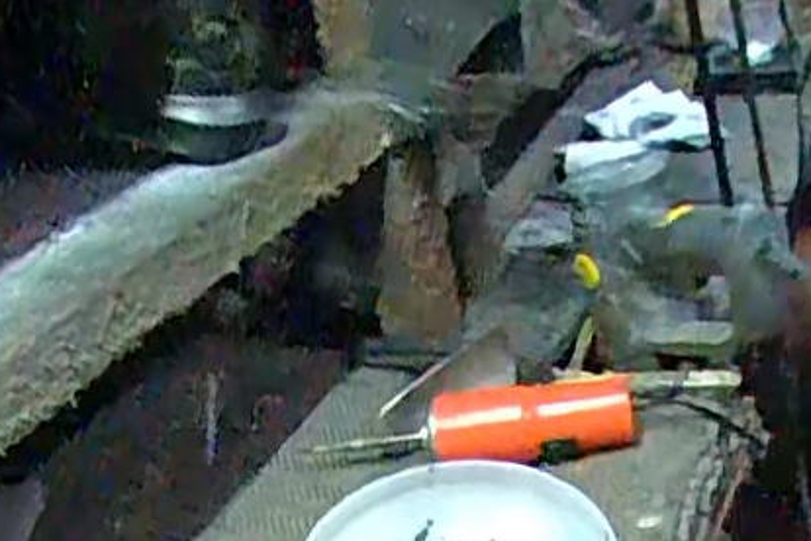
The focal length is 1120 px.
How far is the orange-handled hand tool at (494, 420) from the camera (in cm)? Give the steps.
Edge pixels: (310, 452), (637, 418)
True size parallel to the image plane ≈ 20.0 cm
Size in pixels = sqrt((637 - 310)^2 + (452 - 418)^2) = 329 px
Distance from the camera = focal length * true size / size in pixels = 1120 * 20.0 / 329 = 68.1 cm
